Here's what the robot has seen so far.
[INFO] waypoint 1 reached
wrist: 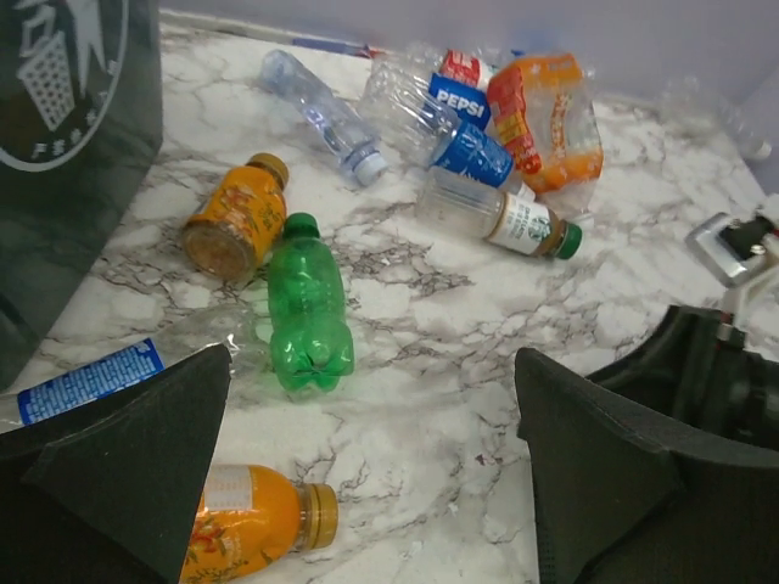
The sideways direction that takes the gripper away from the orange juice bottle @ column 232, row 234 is right.
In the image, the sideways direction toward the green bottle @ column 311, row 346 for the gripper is left.
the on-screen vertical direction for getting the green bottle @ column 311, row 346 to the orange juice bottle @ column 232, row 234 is up
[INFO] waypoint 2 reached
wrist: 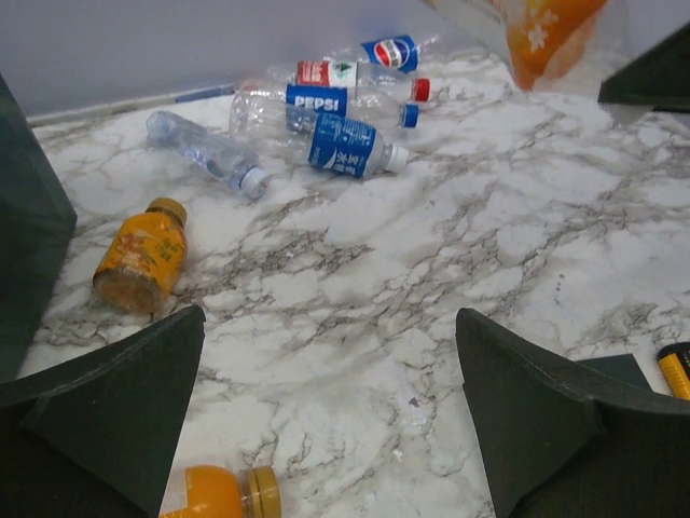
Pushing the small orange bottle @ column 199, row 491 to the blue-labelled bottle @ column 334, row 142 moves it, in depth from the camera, farther
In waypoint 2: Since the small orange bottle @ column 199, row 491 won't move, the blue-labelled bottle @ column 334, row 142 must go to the left in the image to meet it.
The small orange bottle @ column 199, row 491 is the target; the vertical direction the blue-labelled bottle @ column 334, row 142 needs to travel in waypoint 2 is down.
